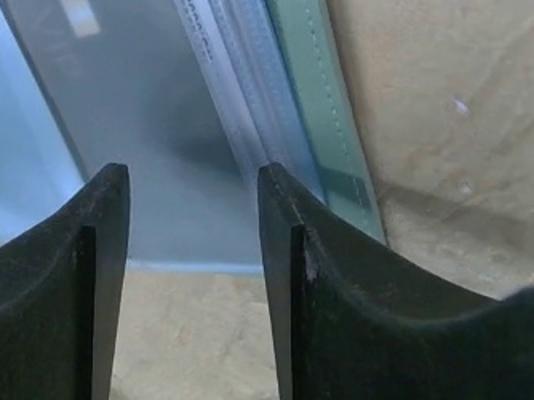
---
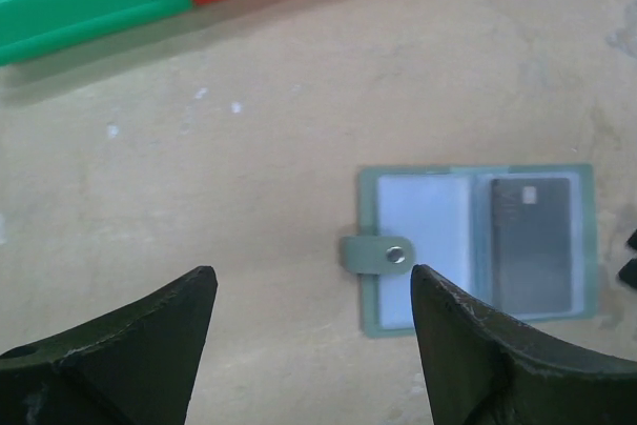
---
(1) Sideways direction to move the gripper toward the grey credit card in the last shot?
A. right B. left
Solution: A.
